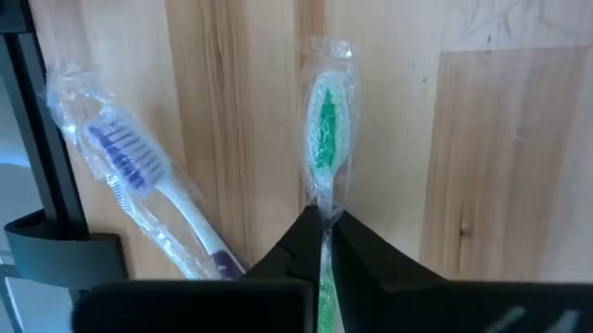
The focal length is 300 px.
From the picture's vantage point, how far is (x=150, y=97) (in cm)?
10.6

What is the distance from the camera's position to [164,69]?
102mm

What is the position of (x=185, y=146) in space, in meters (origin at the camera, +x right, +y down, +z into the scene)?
(-0.040, -0.008, 0.110)

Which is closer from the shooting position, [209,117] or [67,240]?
[209,117]

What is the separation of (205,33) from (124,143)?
49 mm

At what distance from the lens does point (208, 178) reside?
0.112m

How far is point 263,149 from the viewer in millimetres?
104

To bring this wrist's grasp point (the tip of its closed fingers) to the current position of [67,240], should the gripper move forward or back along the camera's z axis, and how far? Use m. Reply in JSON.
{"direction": "forward", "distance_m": 0.019}

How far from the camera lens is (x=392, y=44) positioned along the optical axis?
87 millimetres

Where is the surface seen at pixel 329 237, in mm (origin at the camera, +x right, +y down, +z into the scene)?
(11, 22, 96)

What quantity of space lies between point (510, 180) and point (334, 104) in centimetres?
6.0

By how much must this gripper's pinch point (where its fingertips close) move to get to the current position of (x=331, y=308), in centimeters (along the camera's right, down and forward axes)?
(0.3, 3.5, 0.4)

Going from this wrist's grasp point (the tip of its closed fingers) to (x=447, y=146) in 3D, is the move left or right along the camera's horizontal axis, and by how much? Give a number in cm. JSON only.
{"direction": "right", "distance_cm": 3.6}

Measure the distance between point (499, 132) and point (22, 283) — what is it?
22.0cm

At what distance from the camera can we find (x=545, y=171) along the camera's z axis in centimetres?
8.9

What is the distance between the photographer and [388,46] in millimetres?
87

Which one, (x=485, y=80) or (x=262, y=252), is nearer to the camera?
(x=485, y=80)

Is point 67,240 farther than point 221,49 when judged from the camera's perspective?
Yes

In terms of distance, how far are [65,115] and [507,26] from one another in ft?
0.498

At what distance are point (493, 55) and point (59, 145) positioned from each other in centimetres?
15.7

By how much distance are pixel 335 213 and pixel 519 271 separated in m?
0.066

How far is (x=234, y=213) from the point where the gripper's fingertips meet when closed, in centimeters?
3.4

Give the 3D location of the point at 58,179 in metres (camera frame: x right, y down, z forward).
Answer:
(-0.101, 0.005, 0.127)

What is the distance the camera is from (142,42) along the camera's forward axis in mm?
101

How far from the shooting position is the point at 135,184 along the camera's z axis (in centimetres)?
11.0
